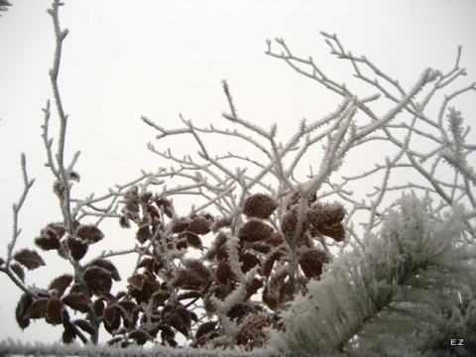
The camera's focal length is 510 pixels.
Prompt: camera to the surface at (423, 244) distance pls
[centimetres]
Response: About 44.7 centimetres from the camera.

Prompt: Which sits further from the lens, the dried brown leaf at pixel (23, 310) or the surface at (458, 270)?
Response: The dried brown leaf at pixel (23, 310) is the farther one.

